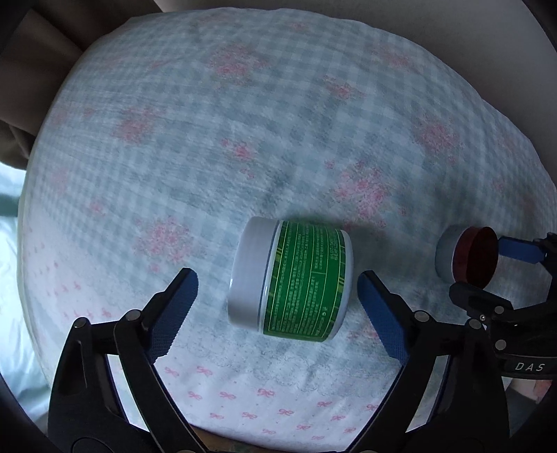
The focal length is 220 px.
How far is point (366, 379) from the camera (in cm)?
14.2
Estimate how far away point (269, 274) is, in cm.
9.2
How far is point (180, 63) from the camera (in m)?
0.162
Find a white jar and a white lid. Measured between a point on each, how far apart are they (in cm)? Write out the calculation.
White jar: pixel (291, 280), depth ~ 9.2 cm
White lid: pixel (250, 265), depth ~ 9.4 cm
Offset in the image plane ~ 1.9 cm
Depth offset = 9.4 - 9.2 = 0.2 cm
Straight-line distance = sqrt(offset in the image plane**2 + depth offset**2) = sqrt(1.9**2 + 0.2**2) = 1.9 cm
